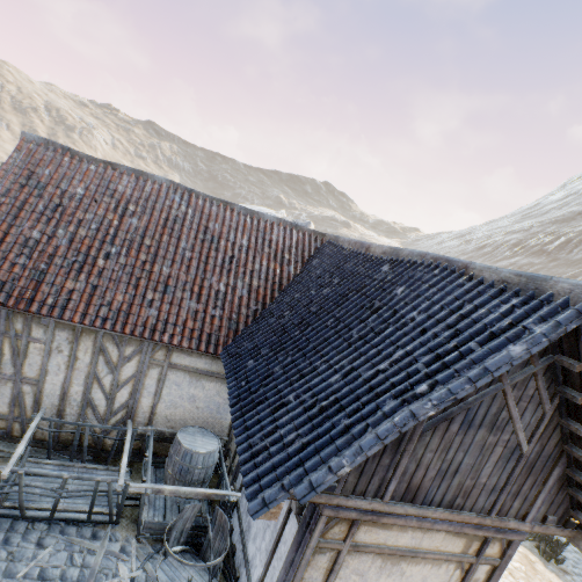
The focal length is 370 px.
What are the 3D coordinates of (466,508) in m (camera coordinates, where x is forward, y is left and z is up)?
(4.69, -2.20, -2.76)

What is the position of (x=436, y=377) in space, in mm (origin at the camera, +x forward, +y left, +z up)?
(3944, -1496, -913)

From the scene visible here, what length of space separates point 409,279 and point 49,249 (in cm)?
682

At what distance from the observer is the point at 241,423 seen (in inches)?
196

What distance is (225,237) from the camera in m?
9.29

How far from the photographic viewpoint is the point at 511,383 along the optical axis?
170 inches

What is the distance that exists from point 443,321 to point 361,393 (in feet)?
4.58

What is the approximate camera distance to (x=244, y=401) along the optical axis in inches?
212

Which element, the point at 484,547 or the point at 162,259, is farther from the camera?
the point at 162,259

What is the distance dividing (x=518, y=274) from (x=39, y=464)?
851 centimetres

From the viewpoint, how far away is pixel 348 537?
13.9 ft

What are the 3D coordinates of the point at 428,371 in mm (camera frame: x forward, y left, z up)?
(4011, -1437, -868)

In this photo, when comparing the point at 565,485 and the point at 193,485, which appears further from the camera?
the point at 193,485

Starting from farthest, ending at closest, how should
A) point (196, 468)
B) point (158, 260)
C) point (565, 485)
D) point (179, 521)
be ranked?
point (158, 260)
point (196, 468)
point (179, 521)
point (565, 485)

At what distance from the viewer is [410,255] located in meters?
6.63

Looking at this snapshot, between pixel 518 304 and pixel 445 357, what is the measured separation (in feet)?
3.23

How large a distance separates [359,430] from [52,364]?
6.23m

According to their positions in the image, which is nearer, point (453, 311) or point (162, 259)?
point (453, 311)

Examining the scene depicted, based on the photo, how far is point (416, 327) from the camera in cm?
488

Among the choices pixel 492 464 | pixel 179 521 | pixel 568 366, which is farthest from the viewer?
pixel 179 521

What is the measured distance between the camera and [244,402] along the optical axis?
5360 mm

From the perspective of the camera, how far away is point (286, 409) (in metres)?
4.70

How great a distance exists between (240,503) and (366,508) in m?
3.35
